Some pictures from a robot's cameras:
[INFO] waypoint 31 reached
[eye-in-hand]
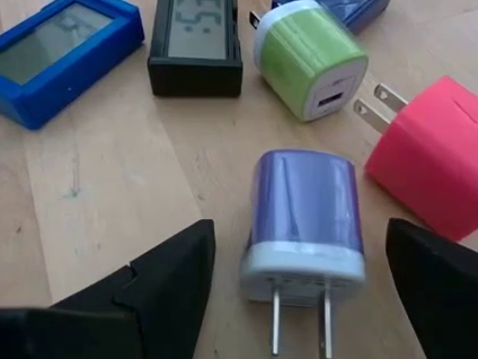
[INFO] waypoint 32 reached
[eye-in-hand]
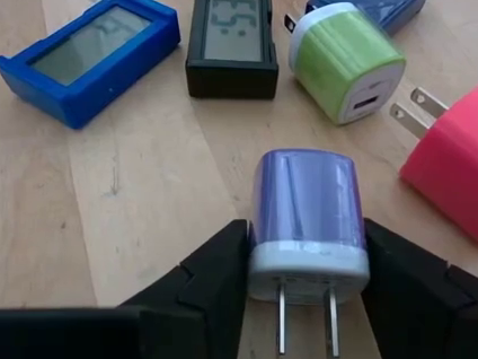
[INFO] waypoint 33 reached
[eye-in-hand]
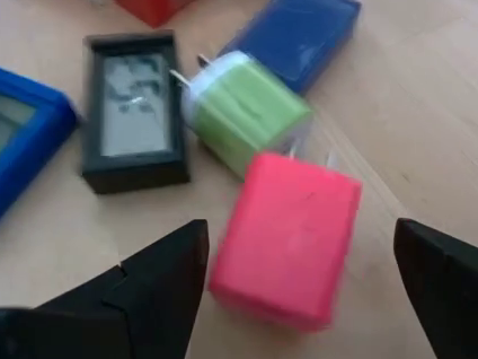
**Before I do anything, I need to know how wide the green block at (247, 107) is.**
Roughly 3.7 centimeters.

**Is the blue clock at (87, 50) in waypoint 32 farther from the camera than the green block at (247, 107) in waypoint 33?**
Yes.

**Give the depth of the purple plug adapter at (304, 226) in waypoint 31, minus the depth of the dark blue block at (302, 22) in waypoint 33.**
-6.2 centimeters.

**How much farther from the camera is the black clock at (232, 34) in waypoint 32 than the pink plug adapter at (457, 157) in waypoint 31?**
4.8 centimeters.

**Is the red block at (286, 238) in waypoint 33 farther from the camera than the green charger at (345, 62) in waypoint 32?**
No.

